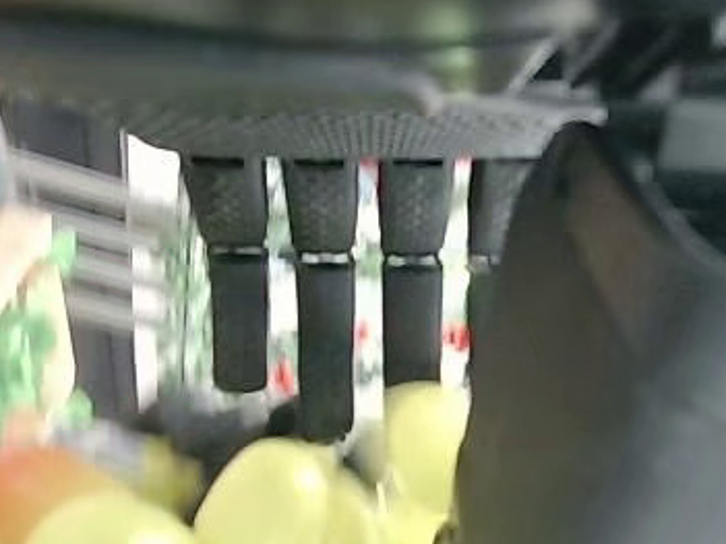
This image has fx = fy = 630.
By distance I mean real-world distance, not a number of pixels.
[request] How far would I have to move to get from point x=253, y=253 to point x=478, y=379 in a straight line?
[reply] Approx. 8 centimeters.
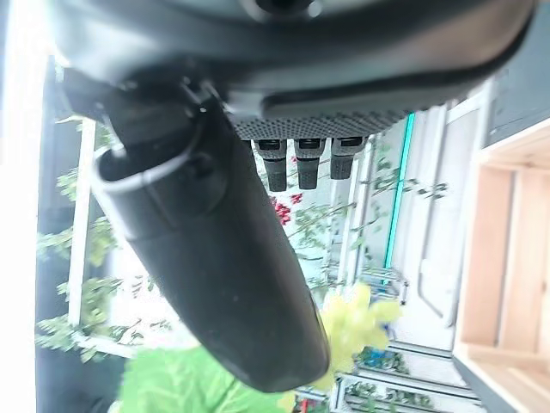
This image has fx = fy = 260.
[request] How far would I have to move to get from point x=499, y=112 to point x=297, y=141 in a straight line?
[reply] Approx. 68 centimeters.
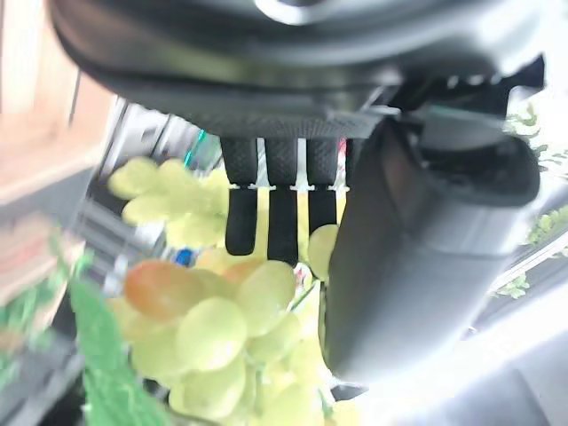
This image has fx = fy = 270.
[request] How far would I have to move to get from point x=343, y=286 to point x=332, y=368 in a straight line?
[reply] Approx. 4 centimeters.
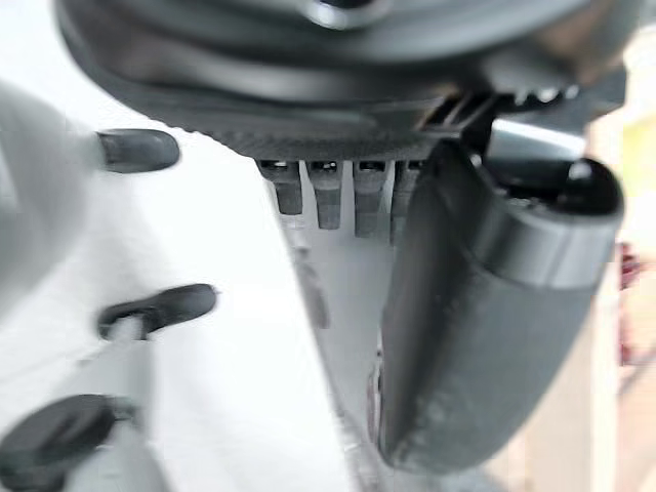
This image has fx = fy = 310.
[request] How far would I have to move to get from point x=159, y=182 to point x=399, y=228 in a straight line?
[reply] Approx. 51 centimeters.
